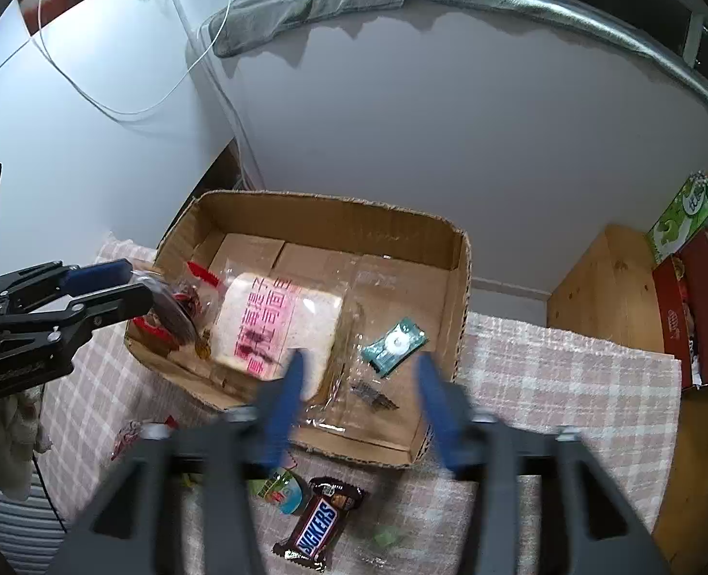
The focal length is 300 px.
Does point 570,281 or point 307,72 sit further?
point 570,281

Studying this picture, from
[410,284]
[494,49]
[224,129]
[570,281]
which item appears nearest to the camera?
[410,284]

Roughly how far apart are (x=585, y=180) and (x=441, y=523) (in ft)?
2.166

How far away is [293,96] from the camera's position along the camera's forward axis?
52.4cm

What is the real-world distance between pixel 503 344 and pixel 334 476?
170 mm

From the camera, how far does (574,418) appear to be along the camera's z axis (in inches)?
6.96

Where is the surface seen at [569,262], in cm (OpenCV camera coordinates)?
(62.6, -7.1, 69.9)

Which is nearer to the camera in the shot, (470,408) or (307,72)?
(470,408)

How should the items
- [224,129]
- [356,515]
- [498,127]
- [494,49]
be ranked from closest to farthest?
[356,515], [494,49], [498,127], [224,129]

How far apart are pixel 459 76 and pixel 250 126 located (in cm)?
49.5

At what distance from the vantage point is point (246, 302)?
8.42 inches

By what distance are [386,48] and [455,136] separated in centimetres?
22.1

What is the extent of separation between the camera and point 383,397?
0.689 feet

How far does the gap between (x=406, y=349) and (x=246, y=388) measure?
0.436 ft

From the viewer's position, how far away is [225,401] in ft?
0.619

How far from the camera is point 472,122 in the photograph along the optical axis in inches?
18.40

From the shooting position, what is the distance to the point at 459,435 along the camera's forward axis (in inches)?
2.75

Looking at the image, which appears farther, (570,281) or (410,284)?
(570,281)

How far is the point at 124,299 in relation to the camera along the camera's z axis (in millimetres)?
128

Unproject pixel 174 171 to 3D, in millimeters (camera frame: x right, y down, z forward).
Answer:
(-382, -244, 512)

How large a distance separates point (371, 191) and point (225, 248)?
19.97 inches

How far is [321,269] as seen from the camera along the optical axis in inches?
10.62

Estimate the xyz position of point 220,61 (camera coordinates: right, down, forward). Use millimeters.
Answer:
(-292, -484, 454)
